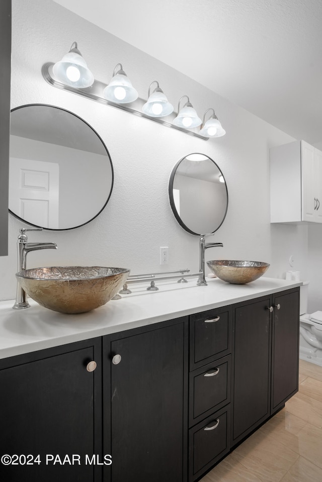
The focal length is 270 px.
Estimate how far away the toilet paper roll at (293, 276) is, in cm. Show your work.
Edge pixels: (285, 276), (300, 276)
Physical size ≈ 16.2 cm
Apparent size = 300 − 285 = 15 px
Distance from the camera = focal length × physical size / apparent size = 270 × 16.2 / 15 = 291.6 cm
